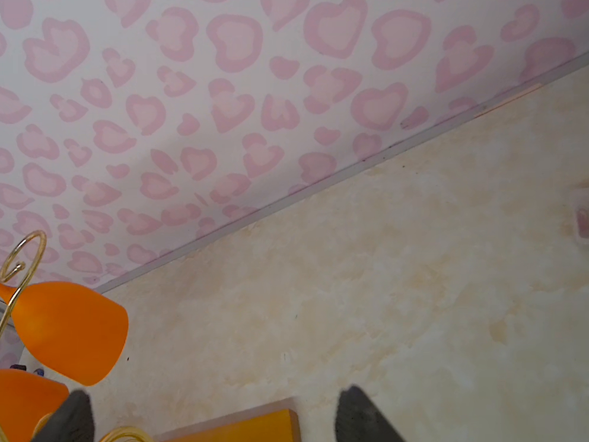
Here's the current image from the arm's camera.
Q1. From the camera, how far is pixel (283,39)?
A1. 477 millimeters.

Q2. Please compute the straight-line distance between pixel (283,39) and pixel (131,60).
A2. 195 millimeters.

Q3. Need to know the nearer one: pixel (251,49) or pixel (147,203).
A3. Pixel (251,49).

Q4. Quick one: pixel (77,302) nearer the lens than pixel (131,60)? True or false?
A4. True.

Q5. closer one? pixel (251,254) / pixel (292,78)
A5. Pixel (292,78).

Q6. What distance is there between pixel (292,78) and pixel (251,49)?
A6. 66 millimeters.

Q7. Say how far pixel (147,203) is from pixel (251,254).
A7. 200 millimeters.

